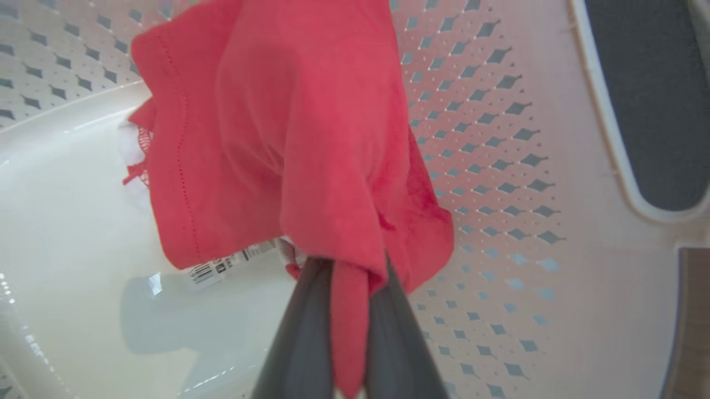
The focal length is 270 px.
Along the viewing direction, how far away is the spot at pixel (612, 191)?

Roughly 0.097 metres

How far back from the lens is the spot at pixel (430, 53)?

Roughly 0.135 metres

Tell me the distance between the basket seen at (498, 167) and the spot at pixel (578, 60).

Roughly 0.053 metres

What's the camera depth reading for the basket seen at (498, 167)?

Roughly 0.131 metres

Pick the farther one: the spot at pixel (578, 60) or the spot at pixel (459, 219).

The spot at pixel (459, 219)

For the log: distance between the spot at pixel (247, 274) and the spot at pixel (459, 219)?

Roughly 0.140 metres

Guess how far the spot at pixel (491, 94) is from the lens.

Roughly 0.121 metres

